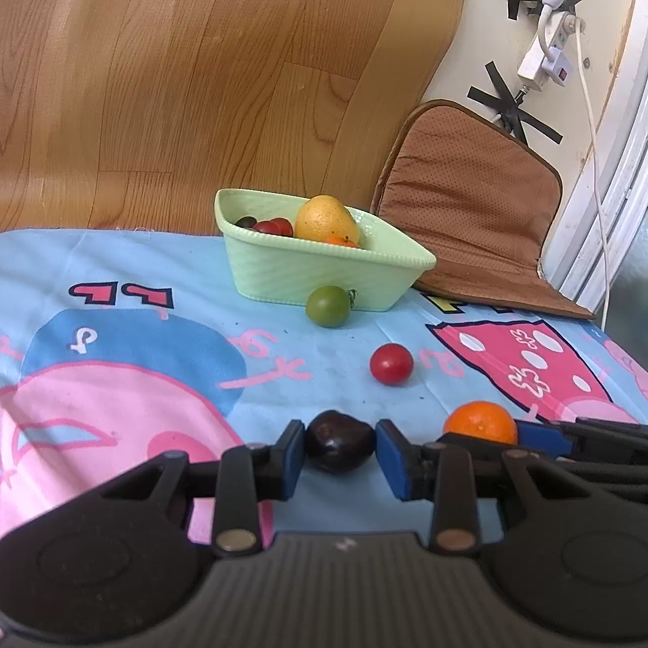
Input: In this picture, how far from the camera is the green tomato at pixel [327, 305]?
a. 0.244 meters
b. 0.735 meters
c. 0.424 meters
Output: a. 0.244 meters
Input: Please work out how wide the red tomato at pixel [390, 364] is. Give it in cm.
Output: 2.6 centimeters
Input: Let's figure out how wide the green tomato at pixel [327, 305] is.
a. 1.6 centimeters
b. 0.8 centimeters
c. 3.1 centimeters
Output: c. 3.1 centimeters
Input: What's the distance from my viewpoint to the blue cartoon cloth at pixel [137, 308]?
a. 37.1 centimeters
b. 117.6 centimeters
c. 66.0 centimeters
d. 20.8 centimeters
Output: d. 20.8 centimeters
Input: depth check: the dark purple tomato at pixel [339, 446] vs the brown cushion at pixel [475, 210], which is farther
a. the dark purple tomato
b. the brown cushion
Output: b. the brown cushion
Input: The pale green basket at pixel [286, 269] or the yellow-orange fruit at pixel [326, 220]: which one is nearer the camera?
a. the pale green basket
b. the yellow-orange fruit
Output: a. the pale green basket
